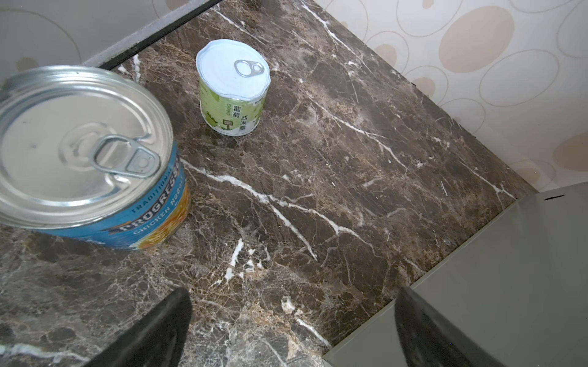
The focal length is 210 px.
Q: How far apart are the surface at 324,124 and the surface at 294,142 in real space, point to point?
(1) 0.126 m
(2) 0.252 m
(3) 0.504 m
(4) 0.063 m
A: 4
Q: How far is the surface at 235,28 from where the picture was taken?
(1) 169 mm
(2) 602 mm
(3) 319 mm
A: 3
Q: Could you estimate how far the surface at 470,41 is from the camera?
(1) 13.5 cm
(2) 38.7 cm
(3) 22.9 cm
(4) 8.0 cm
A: 2
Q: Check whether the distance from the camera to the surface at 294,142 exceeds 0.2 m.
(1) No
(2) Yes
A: 2
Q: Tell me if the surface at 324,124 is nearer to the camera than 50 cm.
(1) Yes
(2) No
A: 1
